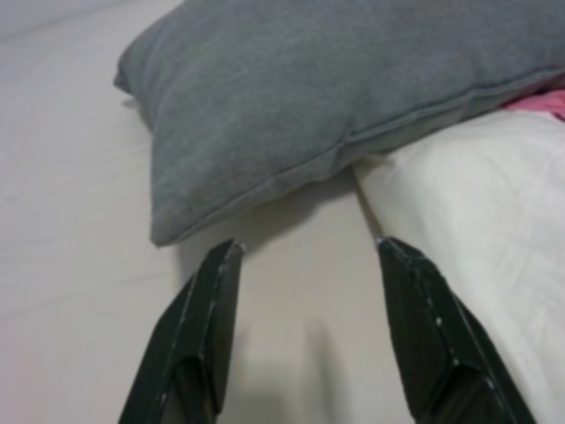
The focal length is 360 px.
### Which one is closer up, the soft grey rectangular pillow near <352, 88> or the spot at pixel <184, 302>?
The spot at pixel <184, 302>.

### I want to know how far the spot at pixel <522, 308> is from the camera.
7.1 in.

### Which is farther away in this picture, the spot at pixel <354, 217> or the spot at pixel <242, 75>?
The spot at pixel <354, 217>.

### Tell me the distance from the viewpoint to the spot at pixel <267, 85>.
7.9 in.

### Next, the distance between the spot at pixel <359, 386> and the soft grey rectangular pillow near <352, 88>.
6.9 in.

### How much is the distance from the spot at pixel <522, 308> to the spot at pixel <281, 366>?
5.5 in.

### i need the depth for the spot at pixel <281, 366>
9.0 in.

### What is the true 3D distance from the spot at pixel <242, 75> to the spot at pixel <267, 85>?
0.7 in.

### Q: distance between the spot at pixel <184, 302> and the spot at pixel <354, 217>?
8.6 in.

